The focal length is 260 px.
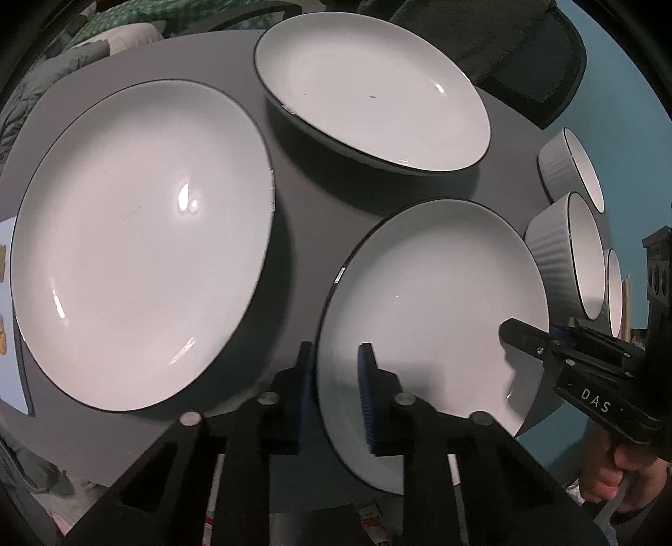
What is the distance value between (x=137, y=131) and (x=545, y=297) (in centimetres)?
28.2

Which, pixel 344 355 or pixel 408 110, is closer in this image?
pixel 344 355

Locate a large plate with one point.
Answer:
(139, 243)

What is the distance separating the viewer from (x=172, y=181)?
108 mm

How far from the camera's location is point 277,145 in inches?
5.25

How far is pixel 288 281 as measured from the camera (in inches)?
5.07

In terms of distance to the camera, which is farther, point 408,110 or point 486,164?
point 486,164

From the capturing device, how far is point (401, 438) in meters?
0.063

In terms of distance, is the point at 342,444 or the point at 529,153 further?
the point at 529,153

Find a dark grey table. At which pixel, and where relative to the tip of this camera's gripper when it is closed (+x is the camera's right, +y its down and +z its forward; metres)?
(303, 197), offset (-0.017, -0.082, 0.004)

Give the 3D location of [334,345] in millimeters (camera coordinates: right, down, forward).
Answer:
(0, 27, 112)

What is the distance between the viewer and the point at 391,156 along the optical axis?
13.8 cm

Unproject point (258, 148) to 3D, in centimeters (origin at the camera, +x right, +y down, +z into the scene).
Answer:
(-3.2, -5.7, 9.5)

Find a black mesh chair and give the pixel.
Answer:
(524,55)

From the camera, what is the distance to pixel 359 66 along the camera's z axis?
14.3 cm

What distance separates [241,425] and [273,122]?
0.158 metres

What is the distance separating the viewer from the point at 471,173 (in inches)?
6.69

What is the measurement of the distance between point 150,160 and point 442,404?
220mm

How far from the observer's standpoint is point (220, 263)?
4.11 inches

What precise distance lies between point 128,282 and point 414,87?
235mm
